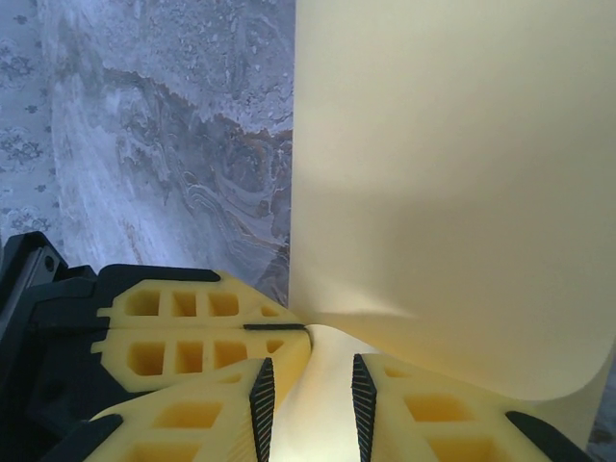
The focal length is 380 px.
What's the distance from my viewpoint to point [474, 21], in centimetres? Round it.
8 cm
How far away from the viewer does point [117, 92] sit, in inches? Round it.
11 in
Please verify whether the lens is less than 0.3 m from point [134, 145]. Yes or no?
yes
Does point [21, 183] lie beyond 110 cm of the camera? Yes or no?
no
